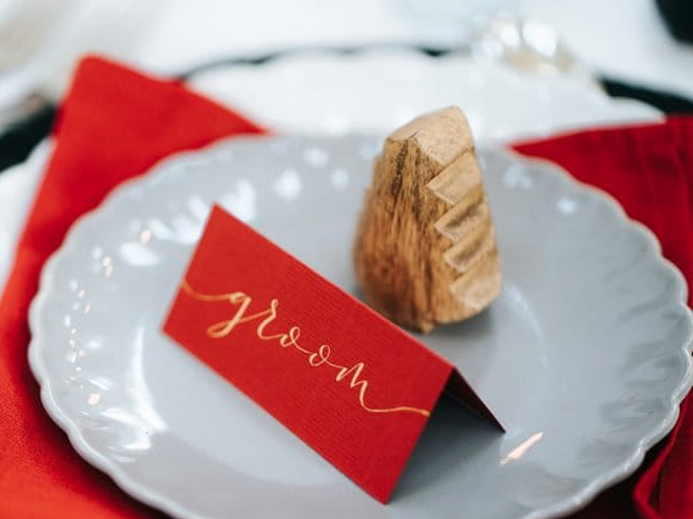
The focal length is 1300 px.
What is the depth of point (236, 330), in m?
0.400
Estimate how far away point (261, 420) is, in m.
0.388
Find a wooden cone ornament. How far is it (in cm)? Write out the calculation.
Position in the image: (427, 226)
Edge pixels: (425, 330), (432, 112)
Size in the image = √((432 - 425)² + (330 - 112)²) = 218 px
Real size ≈ 6.7 cm
Distance from the camera = focal length × real size / size in the image = 1300 × 6.7 / 218 = 40.0 cm
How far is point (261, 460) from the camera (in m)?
0.374
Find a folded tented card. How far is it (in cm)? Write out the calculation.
Position in the image: (310, 354)
Edge pixels: (191, 260), (416, 437)
Size in the image = √((416 - 191)² + (437 - 260)²) = 286 px
Real size ≈ 8.4 cm
Distance from the camera = focal length × real size / size in the image = 1300 × 8.4 / 286 = 38.2 cm
